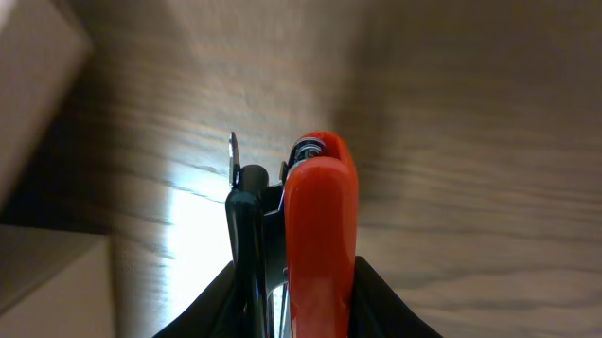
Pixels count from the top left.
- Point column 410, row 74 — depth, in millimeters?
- Roughly 155 mm.
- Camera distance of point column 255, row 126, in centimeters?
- It's roughly 16.4 cm from the lens.
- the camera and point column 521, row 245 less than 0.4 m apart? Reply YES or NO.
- YES.
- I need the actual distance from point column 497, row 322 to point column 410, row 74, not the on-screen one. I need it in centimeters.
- Just about 16.2 cm.
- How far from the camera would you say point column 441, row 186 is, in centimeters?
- Approximately 16.9 cm.
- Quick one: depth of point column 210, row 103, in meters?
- 0.161 m.
